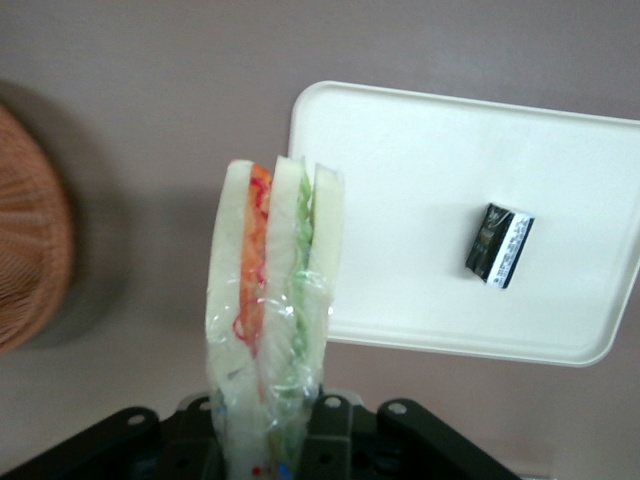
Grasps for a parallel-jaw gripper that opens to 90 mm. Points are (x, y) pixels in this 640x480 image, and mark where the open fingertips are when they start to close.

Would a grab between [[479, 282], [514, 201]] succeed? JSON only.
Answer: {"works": true}

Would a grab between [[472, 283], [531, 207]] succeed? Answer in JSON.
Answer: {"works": true}

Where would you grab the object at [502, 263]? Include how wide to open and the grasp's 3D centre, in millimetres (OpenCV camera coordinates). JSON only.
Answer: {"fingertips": [[458, 251], [531, 234]], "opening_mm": 70, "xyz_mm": [165, -2, 370]}

